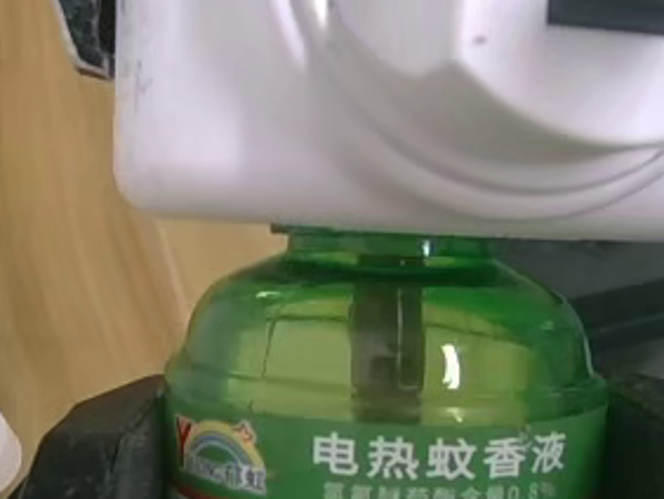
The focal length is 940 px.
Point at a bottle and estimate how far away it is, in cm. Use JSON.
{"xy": [394, 347], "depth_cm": 7.8}
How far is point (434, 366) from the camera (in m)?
0.08
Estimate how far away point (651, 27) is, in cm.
6.6
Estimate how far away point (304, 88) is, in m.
0.07
